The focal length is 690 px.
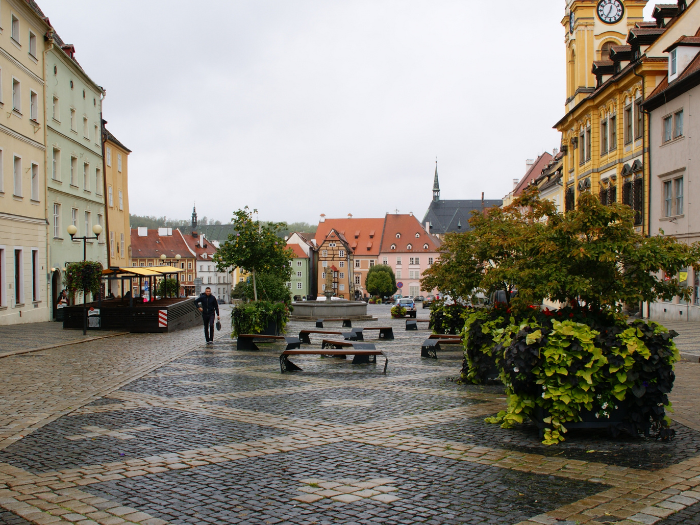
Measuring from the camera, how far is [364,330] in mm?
25994

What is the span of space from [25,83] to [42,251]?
24.6ft

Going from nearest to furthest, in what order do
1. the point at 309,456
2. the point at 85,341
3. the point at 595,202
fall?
the point at 309,456
the point at 595,202
the point at 85,341

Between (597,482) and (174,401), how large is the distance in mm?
6110

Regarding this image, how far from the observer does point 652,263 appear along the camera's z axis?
7918 mm

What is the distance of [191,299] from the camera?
3350cm

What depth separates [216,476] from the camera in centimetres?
600

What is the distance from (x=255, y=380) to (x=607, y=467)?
6.98 meters

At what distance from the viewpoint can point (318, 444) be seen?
715 centimetres

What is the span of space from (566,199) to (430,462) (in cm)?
4482

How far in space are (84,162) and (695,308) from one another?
32.6 metres

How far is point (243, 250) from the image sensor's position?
2685 cm

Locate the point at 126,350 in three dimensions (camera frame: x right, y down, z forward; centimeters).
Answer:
(-580, 228, 1793)

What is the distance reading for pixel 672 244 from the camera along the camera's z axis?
8148mm

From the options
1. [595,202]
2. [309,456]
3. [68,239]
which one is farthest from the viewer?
[68,239]

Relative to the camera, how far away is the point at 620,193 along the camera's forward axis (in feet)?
123

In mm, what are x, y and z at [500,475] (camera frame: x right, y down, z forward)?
(1292, 1831, 5960)

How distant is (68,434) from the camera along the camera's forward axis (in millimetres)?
7535

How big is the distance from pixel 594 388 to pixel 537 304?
3.15 metres

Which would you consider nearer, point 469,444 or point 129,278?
point 469,444

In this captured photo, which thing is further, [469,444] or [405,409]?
[405,409]

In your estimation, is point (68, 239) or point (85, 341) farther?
point (68, 239)

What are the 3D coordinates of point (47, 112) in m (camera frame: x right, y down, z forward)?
(-14.57, -7.23, 33.29)
